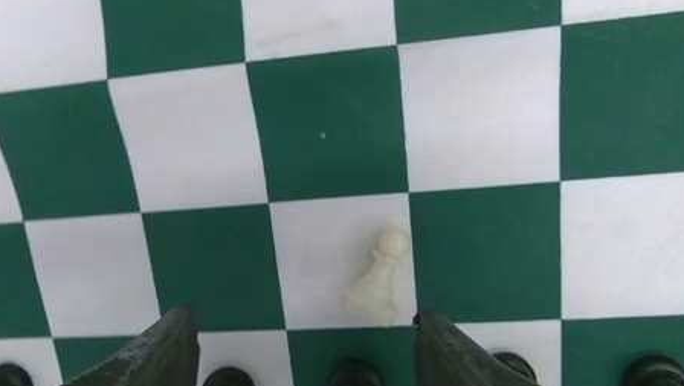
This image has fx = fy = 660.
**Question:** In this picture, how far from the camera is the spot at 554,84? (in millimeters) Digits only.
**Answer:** 160

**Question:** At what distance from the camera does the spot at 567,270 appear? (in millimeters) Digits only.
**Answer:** 170

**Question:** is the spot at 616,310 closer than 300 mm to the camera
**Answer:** yep

